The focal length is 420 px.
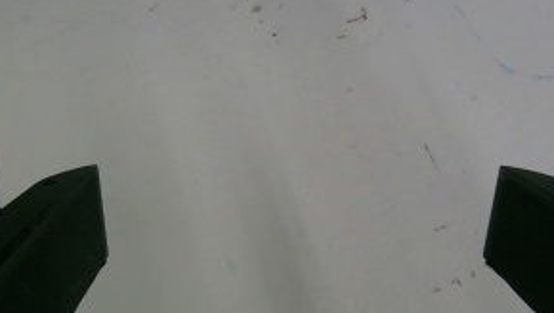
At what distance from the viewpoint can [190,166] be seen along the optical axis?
0.769ft

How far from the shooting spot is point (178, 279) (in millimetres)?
216

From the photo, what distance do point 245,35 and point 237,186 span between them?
0.319 feet

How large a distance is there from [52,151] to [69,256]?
0.188 m

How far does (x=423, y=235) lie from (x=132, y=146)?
169mm

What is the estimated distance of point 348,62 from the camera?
0.831 ft

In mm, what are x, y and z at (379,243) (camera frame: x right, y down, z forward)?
(53, 46, 221)

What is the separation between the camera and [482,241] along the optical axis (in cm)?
22.1

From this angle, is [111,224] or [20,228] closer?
[20,228]

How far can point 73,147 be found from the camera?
0.239m

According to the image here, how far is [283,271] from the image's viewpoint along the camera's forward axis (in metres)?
0.217

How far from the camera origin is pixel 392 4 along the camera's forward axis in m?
0.265

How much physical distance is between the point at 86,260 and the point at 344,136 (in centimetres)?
17.7

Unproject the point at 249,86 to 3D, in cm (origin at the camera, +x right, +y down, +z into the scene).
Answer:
(-1.7, -4.2, 24.9)

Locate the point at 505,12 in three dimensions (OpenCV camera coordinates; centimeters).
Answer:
(14.1, -8.9, 26.3)

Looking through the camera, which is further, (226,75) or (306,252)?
(226,75)

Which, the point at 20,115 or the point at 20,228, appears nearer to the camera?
the point at 20,228

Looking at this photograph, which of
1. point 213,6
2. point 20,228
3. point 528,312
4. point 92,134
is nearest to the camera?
point 20,228

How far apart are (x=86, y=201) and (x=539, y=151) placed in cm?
23.9

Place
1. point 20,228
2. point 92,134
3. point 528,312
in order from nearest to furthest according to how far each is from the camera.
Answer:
point 20,228 → point 528,312 → point 92,134

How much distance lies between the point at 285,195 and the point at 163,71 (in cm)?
10.8

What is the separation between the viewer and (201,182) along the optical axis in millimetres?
232

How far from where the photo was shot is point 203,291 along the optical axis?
0.703 feet
